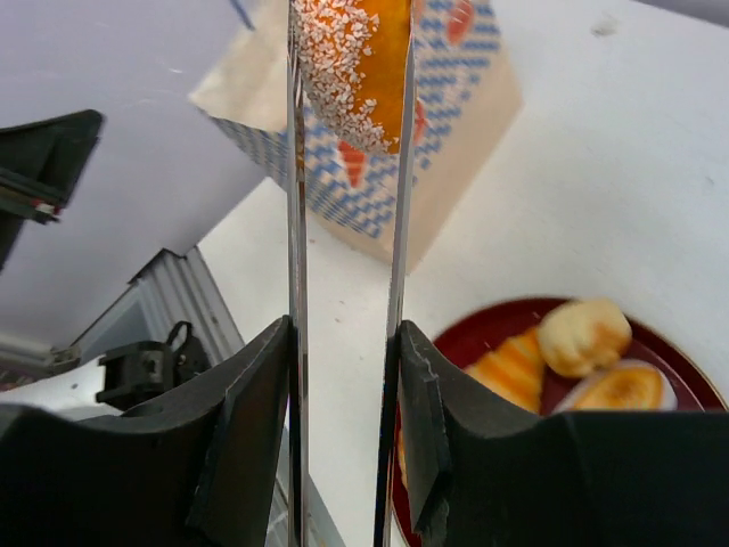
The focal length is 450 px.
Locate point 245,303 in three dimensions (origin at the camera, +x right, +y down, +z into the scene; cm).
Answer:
(-18.2, 3.6, 68.1)

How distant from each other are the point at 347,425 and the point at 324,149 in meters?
0.32

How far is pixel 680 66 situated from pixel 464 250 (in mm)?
325

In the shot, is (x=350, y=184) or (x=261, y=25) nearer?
(x=350, y=184)

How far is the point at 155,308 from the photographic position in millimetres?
774

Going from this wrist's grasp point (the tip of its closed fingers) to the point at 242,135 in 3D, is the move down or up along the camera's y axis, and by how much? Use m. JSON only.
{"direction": "up", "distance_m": 0.151}

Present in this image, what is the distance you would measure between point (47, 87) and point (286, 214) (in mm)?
348

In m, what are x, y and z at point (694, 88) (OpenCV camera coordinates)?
(0.369, -0.215, 0.494)

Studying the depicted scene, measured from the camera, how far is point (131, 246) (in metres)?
0.77

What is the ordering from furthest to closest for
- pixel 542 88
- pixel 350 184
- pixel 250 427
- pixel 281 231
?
1. pixel 281 231
2. pixel 542 88
3. pixel 350 184
4. pixel 250 427

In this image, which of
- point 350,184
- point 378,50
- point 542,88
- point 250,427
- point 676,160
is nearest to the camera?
point 250,427

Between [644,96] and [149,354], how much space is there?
664mm

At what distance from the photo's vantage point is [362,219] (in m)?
0.44

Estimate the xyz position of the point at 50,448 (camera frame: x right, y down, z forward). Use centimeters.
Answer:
(-2.7, 1.4, 3.7)

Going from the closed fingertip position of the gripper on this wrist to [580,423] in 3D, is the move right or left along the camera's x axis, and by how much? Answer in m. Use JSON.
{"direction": "right", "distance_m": 0.023}

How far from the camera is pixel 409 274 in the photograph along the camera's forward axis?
1.857ft

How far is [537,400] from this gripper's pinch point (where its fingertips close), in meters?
0.33

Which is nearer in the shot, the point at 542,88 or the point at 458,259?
the point at 458,259

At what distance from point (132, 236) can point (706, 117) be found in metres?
0.82

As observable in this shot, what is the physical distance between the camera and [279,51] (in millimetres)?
454

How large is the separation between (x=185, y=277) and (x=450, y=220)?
0.48 meters

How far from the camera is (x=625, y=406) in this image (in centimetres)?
36.4

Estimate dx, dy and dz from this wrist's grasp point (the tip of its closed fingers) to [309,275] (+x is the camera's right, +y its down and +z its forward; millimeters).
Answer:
(-73, -24, 493)

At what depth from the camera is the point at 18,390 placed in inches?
21.22

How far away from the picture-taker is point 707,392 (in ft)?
1.21

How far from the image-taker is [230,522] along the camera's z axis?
0.08 meters

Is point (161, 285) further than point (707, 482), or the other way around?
point (161, 285)
